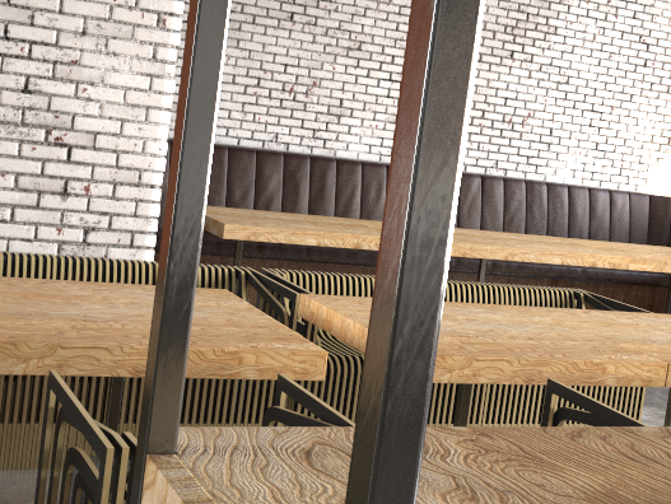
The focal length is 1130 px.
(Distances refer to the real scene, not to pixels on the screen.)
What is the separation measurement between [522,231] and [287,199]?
2.12 metres

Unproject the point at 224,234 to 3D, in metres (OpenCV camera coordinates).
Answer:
(-0.64, -0.10, 6.60)

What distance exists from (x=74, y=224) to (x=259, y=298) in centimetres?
90

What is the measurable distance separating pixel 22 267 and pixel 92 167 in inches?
20.5

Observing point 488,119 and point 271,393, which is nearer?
point 271,393

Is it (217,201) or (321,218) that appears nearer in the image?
(321,218)

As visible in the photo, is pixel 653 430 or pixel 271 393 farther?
pixel 271 393

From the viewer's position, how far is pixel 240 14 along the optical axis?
869cm

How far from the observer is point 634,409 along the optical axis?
17.8 feet

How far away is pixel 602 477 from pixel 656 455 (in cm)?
18

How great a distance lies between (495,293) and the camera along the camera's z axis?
18.5ft

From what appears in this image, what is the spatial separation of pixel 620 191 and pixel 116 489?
811cm

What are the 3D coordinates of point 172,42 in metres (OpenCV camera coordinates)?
(-0.71, -0.92, 4.93)

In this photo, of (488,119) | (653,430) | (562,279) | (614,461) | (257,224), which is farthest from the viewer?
(488,119)

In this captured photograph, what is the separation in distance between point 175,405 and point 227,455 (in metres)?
0.09

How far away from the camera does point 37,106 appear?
4751 mm

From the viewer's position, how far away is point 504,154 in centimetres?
984

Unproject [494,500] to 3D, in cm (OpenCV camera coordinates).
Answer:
(19, 29, 133)

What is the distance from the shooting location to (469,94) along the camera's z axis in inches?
30.8

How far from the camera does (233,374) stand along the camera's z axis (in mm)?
3296

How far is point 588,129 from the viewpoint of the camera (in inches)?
399

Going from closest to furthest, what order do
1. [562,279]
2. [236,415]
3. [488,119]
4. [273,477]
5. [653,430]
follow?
[273,477], [653,430], [236,415], [562,279], [488,119]

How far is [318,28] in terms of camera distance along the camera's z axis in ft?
29.4
